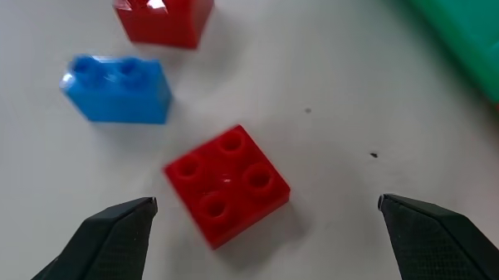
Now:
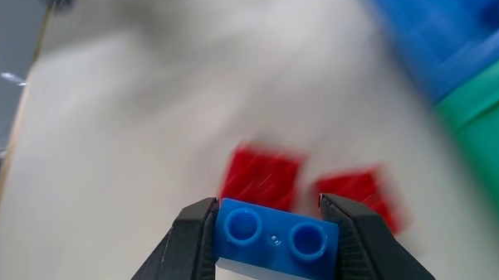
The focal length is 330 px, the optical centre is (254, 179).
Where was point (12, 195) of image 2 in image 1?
out of view
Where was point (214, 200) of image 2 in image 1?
on the gripper
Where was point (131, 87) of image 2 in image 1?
out of view
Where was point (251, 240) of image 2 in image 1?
moved
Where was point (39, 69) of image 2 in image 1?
out of view
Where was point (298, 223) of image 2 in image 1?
moved
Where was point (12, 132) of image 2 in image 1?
out of view
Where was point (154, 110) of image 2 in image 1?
out of view
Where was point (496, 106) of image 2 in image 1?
out of view
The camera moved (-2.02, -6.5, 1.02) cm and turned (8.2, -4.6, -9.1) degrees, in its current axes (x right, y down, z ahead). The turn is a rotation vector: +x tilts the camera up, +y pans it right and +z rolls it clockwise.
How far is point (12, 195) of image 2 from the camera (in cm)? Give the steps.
In image 1: out of view, so can't triangulate
Depth ≈ 15.3 cm
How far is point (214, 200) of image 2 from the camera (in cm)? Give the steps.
In image 1: it moves with the camera, so can't triangulate
Depth ≈ 9.9 cm
